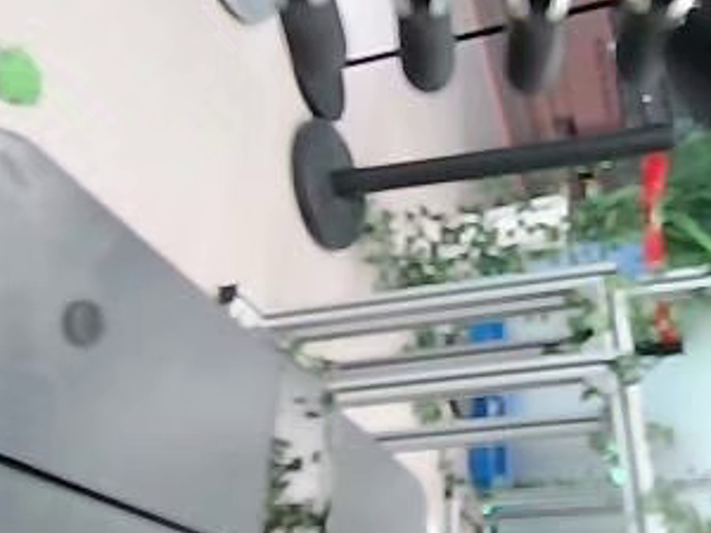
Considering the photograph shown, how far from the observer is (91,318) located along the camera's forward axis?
0.369 meters

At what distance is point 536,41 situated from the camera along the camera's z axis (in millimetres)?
166

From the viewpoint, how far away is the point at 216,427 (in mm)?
442

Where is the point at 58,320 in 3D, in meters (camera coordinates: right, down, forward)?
(-0.121, 0.024, 0.351)

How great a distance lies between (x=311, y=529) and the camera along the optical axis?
0.523 metres

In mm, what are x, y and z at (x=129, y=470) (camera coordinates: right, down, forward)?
(-100, 95, 373)

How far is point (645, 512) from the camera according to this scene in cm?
81.0

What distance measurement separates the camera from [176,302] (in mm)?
428

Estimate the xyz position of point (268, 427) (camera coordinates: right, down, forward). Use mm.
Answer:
(-52, 102, 489)

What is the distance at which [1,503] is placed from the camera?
31.1 centimetres

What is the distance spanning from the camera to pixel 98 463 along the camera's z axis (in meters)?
0.357

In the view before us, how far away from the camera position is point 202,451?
42.7 centimetres
